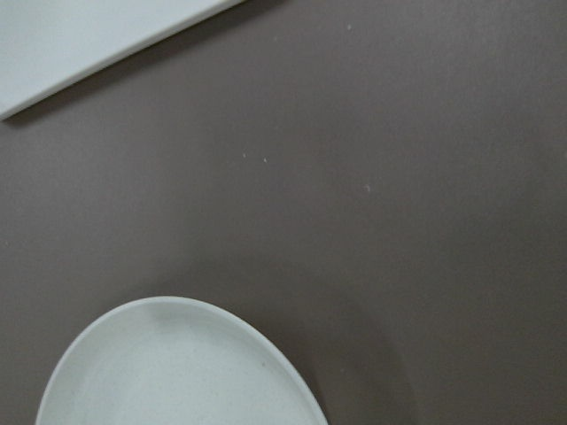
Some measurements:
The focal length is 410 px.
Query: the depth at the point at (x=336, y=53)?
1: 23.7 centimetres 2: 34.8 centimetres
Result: 1
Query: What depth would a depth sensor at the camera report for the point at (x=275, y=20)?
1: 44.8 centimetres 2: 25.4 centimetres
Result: 2
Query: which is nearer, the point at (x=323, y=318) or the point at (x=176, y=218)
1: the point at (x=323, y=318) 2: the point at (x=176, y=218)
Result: 1
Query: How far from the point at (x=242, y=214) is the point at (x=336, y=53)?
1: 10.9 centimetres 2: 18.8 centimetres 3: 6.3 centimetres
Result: 1
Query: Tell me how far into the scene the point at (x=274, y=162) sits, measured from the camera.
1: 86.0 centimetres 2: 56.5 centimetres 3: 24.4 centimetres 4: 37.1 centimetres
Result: 3
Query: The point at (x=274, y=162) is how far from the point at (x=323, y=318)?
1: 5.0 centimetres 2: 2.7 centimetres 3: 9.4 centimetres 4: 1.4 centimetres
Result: 3
